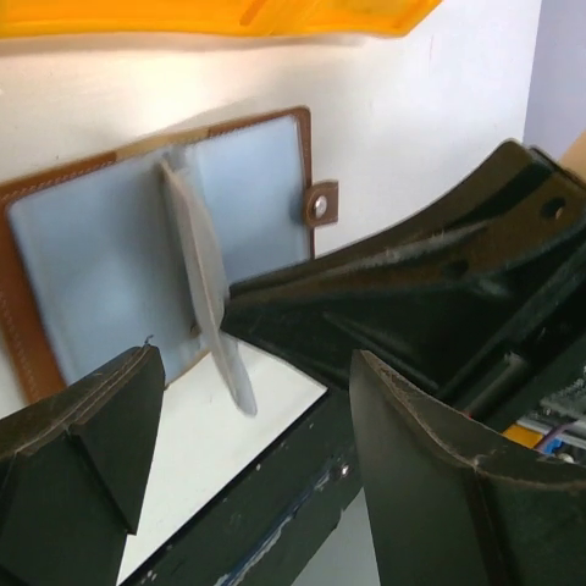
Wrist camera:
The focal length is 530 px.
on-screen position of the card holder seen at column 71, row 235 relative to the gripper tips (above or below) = above
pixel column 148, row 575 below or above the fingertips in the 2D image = below
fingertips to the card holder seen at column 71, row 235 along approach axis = 5.0 cm
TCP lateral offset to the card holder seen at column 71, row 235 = 6.5 cm left
